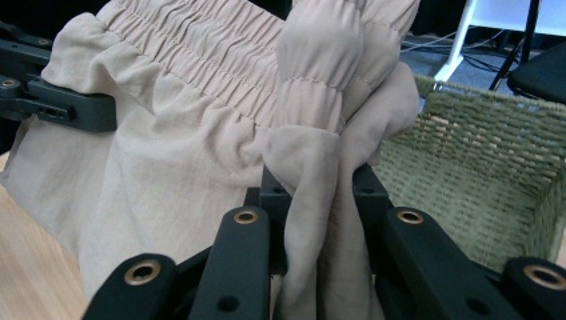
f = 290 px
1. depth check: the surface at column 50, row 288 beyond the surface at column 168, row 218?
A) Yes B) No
A)
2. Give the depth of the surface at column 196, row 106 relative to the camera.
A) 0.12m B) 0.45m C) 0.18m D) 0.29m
A)
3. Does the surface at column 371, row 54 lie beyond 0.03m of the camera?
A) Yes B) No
A)
